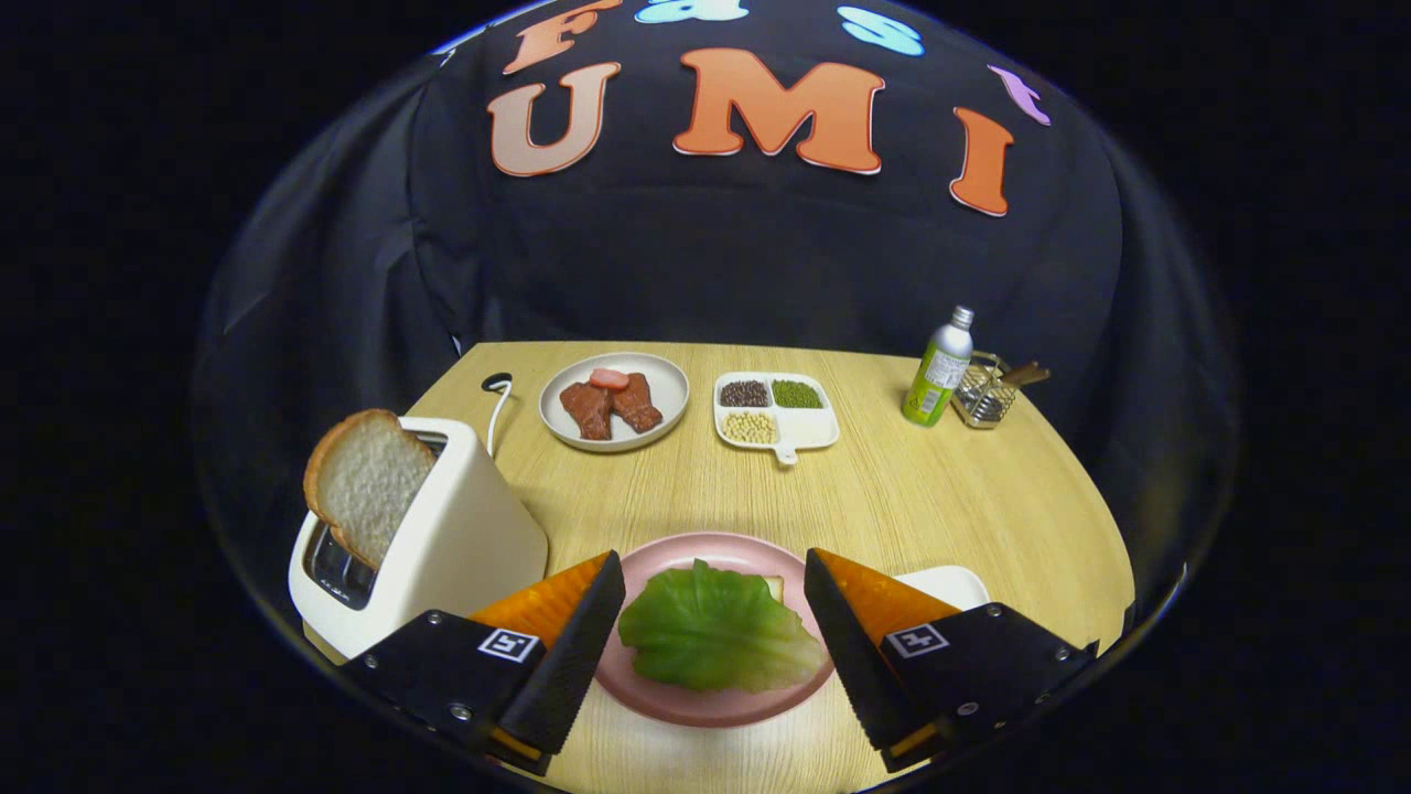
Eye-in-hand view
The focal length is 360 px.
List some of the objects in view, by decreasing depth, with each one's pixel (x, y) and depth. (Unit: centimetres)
white round plate: [669, 386]; 51.1 cm
brown meat piece: [633, 403]; 46.2 cm
metal wire basket: [981, 399]; 46.1 cm
white divided dish: [798, 429]; 44.9 cm
brown meat piece: [590, 406]; 43.5 cm
green spray bottle: [945, 362]; 41.3 cm
white divided dish: [957, 586]; 25.5 cm

